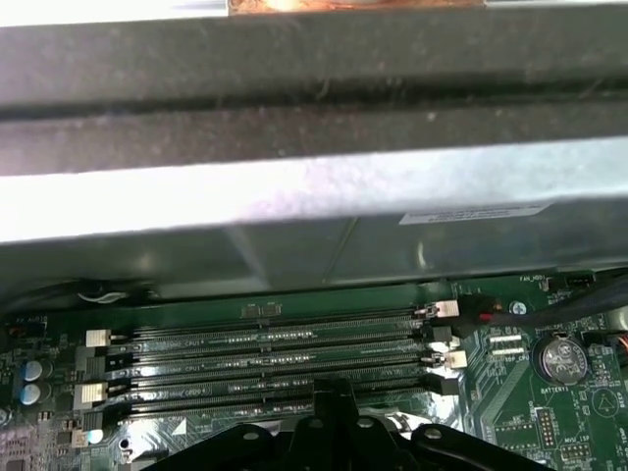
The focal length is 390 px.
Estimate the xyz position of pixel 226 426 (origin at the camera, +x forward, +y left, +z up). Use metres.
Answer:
(0.162, 0.037, -0.078)

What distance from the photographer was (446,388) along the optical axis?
15.2 cm

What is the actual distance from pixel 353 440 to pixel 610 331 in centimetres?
15.0

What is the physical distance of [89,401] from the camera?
14.6cm

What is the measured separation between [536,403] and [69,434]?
0.200 m

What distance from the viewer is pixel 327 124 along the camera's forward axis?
33 millimetres

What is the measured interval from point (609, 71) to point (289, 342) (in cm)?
15.4

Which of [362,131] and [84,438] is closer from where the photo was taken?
[362,131]

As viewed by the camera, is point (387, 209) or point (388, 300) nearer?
point (387, 209)

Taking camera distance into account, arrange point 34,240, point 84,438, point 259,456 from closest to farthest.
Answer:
point 34,240
point 259,456
point 84,438

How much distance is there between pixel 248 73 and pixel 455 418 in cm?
17.6

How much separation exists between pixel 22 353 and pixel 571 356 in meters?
0.240

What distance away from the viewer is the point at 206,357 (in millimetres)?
168

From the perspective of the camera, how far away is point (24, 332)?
0.168 meters

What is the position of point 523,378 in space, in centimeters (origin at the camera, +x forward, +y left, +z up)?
(17.3, -9.4, -6.2)

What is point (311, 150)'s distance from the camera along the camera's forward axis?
0.032 metres

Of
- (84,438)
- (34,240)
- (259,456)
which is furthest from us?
(84,438)

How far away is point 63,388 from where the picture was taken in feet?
0.534

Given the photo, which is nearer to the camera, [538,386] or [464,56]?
[464,56]

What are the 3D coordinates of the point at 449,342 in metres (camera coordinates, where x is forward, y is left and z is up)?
(0.159, -0.056, -0.042)

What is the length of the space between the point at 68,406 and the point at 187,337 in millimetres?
56

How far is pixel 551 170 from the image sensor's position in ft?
0.109

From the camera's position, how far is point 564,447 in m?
0.166
